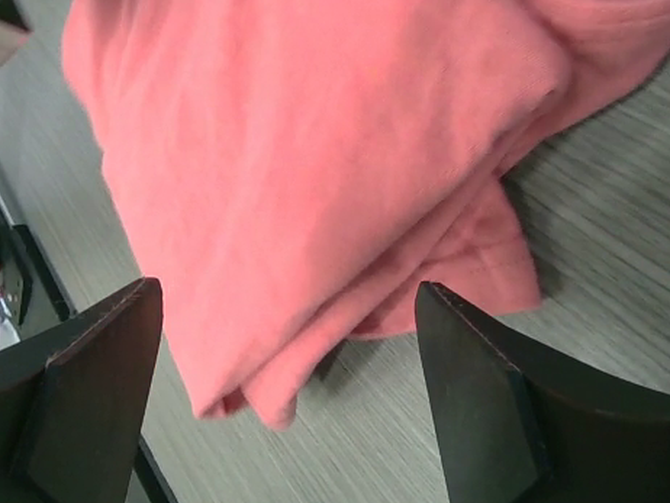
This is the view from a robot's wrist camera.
[request] What depth would a depth sensor at the camera report for point (340,35)? Answer in a sentence.
[reply] Relative to the camera, point (340,35) sits at a depth of 0.18 m.
[request] Distance of point (486,418) from the lens? Answer in a sentence.
[reply] The distance from the camera to point (486,418) is 0.10 m.
[request] Which is farther away in this picture, point (408,18) or point (163,134)? Answer in a sentence.
[reply] Ranking point (408,18) and point (163,134) by depth, the farther comes out as point (163,134).
